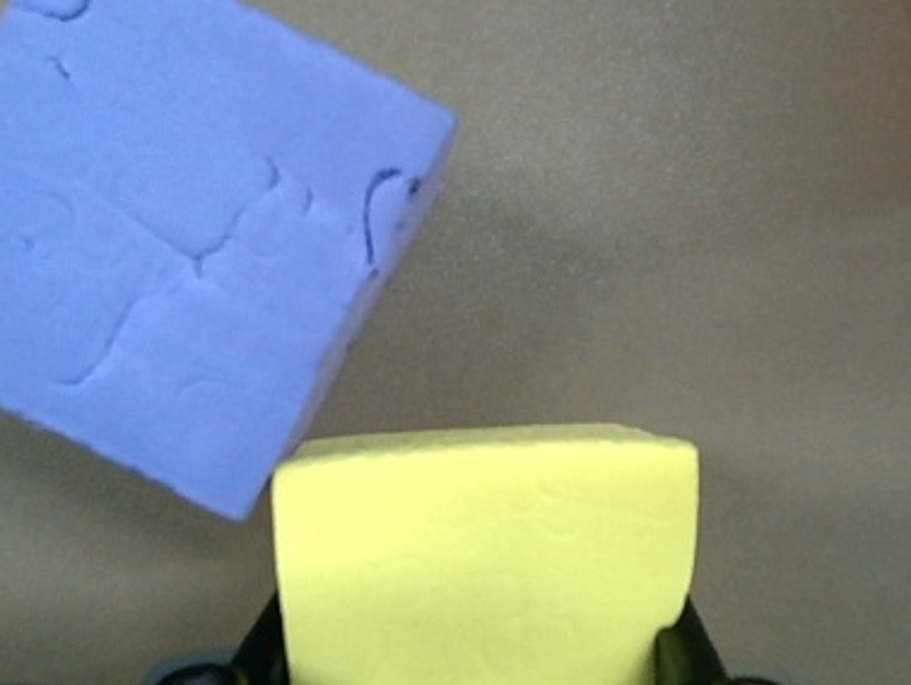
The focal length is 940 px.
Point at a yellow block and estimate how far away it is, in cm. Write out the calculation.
Position in the image: (478, 582)
Edges: (288, 639), (651, 639)
Size in the image = 651 − 288 = 363 px
Real size ≈ 4.8 cm
Depth = focal length × real size / size in the image = 940 × 4.8 / 363 = 12.4 cm
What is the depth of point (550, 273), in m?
0.191
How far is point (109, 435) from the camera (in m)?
0.116
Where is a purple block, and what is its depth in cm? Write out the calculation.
Position in the image: (140, 237)
Edges: (34, 418), (253, 10)
Size in the image = √((253 − 34)² + (418 − 10)²) = 463 px
Real size ≈ 5.9 cm
Depth = focal length × real size / size in the image = 940 × 5.9 / 463 = 12.0 cm
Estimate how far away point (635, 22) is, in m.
0.200
